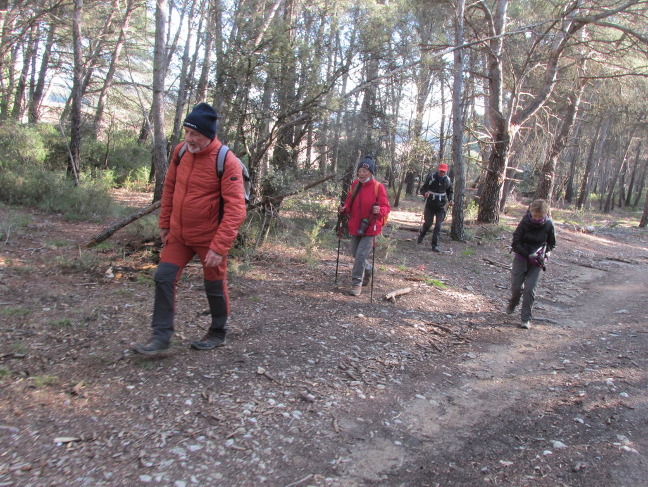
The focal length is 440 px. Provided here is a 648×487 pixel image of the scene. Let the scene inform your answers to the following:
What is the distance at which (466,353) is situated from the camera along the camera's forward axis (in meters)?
5.21

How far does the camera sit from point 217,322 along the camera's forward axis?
169 inches

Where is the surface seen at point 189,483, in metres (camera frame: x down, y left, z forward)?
(1.42, 0.79, 2.61)

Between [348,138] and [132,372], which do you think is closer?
[132,372]

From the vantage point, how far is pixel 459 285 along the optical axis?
8141mm

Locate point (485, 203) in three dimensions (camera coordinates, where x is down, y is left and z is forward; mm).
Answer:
(-1276, -5176, 14148)

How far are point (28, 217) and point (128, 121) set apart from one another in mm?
19106

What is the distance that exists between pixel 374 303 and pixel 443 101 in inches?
815

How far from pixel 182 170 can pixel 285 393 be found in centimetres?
213

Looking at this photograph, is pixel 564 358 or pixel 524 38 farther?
pixel 524 38

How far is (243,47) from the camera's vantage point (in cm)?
721

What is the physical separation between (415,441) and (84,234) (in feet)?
24.8

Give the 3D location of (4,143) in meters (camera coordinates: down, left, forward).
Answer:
(-2.76, 8.83, 12.22)

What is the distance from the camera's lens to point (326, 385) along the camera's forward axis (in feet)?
13.1

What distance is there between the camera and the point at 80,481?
2512mm

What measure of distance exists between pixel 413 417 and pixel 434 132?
12.1 meters

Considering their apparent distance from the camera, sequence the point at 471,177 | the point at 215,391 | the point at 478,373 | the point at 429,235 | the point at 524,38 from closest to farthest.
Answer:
the point at 215,391 → the point at 478,373 → the point at 429,235 → the point at 524,38 → the point at 471,177

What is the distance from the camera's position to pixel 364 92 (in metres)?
11.3

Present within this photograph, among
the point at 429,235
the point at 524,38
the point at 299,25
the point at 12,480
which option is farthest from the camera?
the point at 524,38

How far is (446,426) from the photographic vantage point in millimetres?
3543

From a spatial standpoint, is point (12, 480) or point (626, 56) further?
point (626, 56)

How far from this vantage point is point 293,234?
8.31m

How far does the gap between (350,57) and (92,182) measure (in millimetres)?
8262
